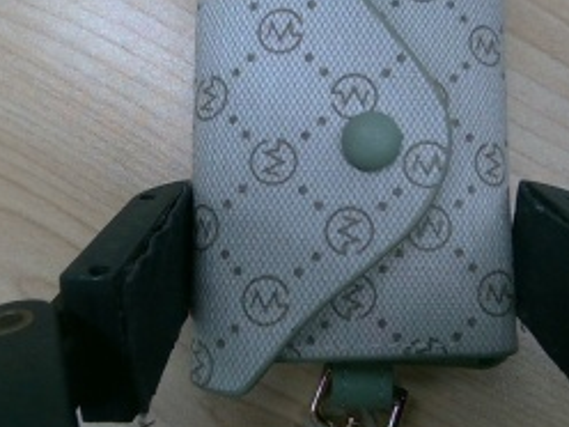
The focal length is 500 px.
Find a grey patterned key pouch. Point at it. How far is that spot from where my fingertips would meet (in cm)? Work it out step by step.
Where the fingertips would meet: at (350, 210), depth ≈ 11.2 cm
Grey patterned key pouch: at (354, 235), depth ≈ 7.7 cm
Forward = object depth − fingertip depth = 7.7 − 11.2 = -3.5 cm
Right of the fingertips ≈ -0.2 cm
Down from the fingertips ≈ 0.2 cm
Total distance = √(forward² + right² + down²) = √((-3.5)² + (-0.2)² + 0.2²) = 3.5 cm
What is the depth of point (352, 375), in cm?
8.6
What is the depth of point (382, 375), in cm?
8.6
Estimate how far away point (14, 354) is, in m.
0.057
